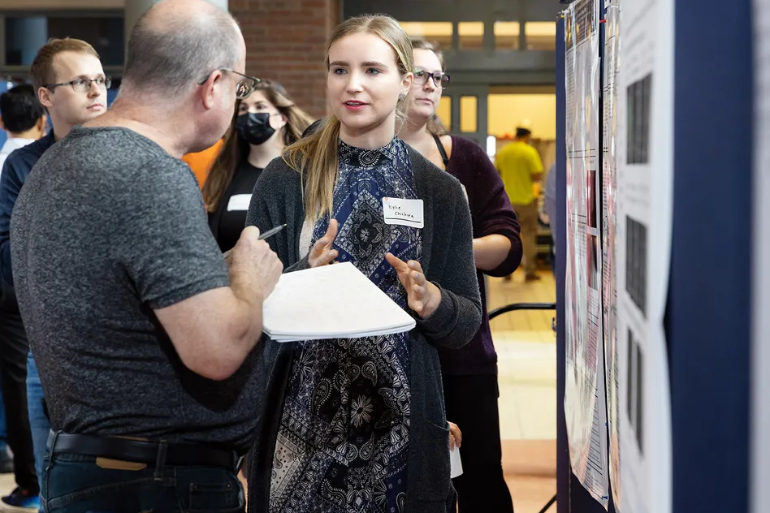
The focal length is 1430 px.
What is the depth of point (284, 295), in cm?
227.5
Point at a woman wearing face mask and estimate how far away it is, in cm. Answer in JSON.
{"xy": [248, 156], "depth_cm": 400.1}
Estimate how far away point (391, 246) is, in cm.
259.2
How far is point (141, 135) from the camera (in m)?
2.08
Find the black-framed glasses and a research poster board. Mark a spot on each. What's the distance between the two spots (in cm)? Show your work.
Black-framed glasses: at (83, 84), depth ≈ 352.4 cm
Research poster board: at (610, 234), depth ≈ 219.5 cm
Offset across the image ≈ 121.4 cm
Depth offset = 352.4 - 219.5 = 132.9 cm
Straight-line distance = sqrt(offset across the image^2 + depth offset^2) = sqrt(121.4^2 + 132.9^2) = 180.0 cm
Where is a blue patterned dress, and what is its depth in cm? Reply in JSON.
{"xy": [349, 387], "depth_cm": 253.7}
